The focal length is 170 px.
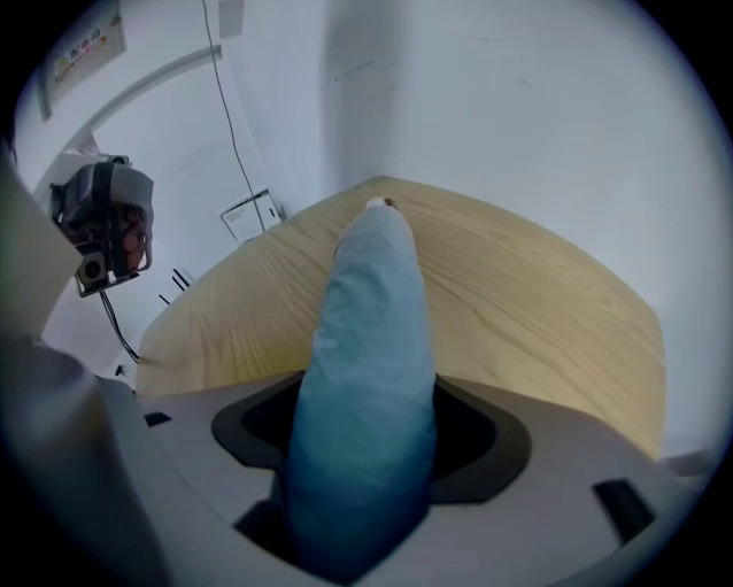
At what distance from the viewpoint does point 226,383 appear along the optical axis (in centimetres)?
13.0

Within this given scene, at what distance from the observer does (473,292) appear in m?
0.155

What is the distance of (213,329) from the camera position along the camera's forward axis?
0.564 feet

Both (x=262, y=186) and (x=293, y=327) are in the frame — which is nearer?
(x=293, y=327)

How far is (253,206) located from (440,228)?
0.960 meters

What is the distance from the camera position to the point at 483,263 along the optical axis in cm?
17.5

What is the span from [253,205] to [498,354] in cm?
108.5

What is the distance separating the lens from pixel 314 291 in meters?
0.185

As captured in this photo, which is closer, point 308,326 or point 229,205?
point 308,326

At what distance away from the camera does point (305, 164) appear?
1.880 ft

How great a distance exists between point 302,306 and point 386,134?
0.396 metres

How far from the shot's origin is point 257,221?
824 millimetres

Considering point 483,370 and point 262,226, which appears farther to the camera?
point 262,226

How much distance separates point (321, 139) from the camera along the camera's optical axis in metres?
0.432

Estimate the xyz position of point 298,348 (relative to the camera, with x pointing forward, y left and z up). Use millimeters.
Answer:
(145, 61, -49)

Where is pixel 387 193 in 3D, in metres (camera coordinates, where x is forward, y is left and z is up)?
(0.315, -0.042, 0.199)
